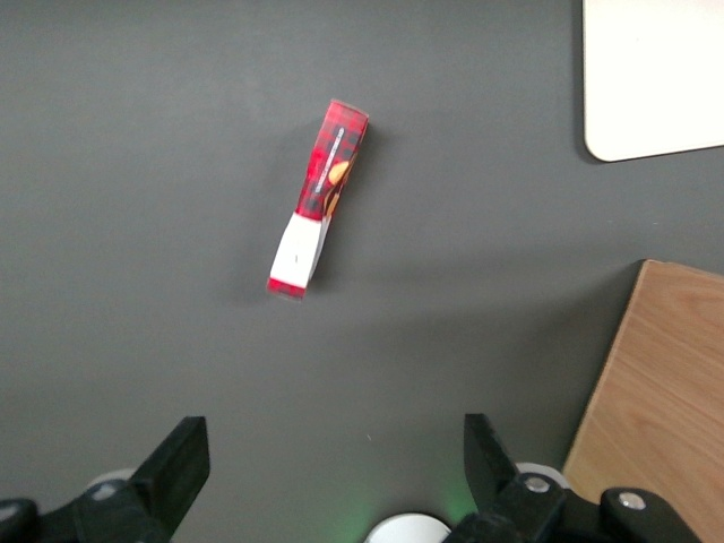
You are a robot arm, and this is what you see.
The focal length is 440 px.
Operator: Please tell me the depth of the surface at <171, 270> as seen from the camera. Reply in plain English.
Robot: It's about 56.8 cm away.
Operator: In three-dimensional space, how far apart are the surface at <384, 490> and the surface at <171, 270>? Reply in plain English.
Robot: Best guess: 44.3 cm.
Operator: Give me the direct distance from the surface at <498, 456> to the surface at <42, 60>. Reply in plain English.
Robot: Somewhere around 63.3 cm.
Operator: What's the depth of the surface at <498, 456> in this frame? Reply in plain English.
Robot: Roughly 11.6 cm.
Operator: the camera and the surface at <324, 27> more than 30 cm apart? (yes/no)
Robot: yes
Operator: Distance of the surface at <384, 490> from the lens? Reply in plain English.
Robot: The depth is 66.1 cm.
